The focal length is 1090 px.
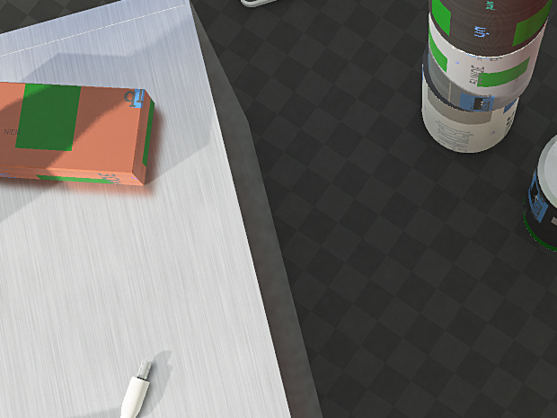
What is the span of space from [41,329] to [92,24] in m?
0.187

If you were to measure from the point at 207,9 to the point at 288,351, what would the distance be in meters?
0.358

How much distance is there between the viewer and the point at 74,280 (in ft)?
2.057

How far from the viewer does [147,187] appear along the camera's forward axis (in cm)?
63.5

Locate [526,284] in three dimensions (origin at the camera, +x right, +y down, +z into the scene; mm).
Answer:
(193, 59, 838)

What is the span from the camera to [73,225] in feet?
2.084

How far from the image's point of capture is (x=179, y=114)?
644 millimetres

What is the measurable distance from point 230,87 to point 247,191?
0.411 ft

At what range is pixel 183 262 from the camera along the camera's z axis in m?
0.622

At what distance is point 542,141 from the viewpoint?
2.835 ft

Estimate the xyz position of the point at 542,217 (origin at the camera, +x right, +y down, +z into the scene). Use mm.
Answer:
(190, 6, 777)

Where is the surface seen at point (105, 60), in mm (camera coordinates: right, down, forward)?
(-104, -90, 658)

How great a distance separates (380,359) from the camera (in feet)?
2.752

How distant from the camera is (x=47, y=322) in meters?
0.623

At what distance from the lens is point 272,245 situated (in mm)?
798

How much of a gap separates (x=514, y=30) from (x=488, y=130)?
8.09 inches
